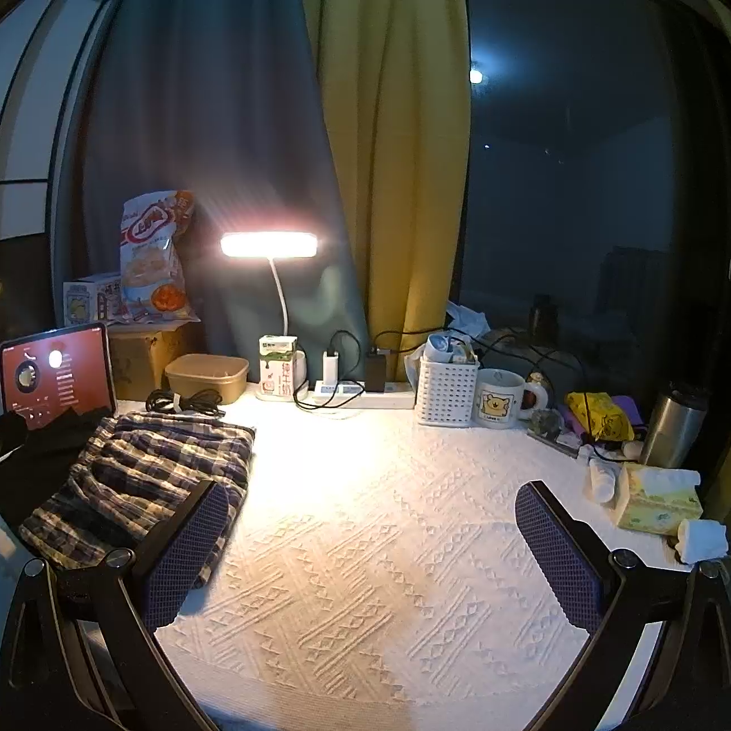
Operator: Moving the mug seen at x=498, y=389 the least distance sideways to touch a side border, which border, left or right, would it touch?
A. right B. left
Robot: A
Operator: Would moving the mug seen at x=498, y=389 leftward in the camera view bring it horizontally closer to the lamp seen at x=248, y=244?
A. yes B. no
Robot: A
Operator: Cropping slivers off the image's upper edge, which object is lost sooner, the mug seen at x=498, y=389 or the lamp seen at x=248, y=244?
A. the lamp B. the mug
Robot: A
